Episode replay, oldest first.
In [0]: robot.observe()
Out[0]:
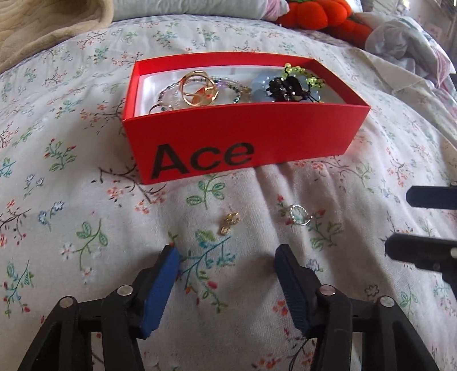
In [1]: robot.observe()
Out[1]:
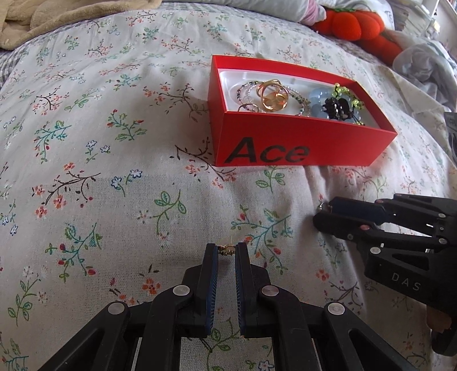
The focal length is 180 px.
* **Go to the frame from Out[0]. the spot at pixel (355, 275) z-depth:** 11 centimeters
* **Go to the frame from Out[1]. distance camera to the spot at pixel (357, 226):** 13 centimeters
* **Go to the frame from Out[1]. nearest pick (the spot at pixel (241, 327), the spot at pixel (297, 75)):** The spot at pixel (241, 327)
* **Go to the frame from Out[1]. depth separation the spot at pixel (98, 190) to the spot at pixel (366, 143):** 4 centimeters
